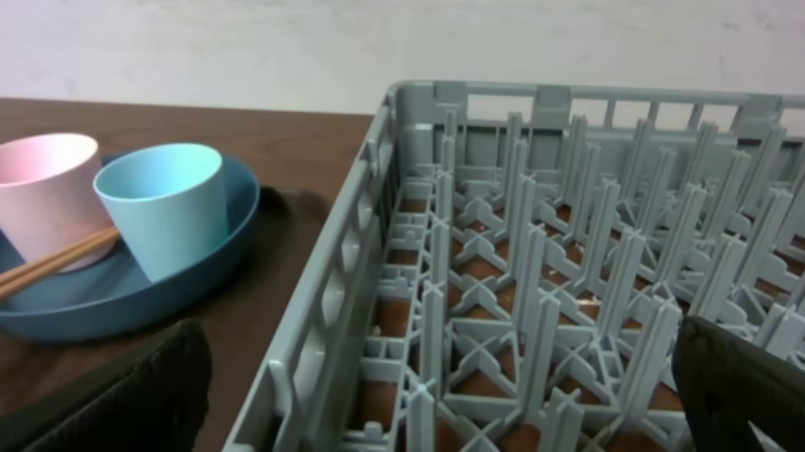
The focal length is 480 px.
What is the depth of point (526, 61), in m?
0.563
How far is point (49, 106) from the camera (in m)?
0.637
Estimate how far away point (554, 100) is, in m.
0.432
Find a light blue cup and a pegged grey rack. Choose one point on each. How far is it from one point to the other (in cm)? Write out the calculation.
Light blue cup: pixel (143, 200), depth ≈ 27.7 cm
Pegged grey rack: pixel (604, 211), depth ≈ 32.6 cm
Difference in the image plane ≈ 28.6 cm
Depth difference = 32.6 − 27.7 = 4.9 cm
Straight-line distance = √(difference in the image plane² + depth difference²) = √(28.6² + 4.9²) = 29.0 cm
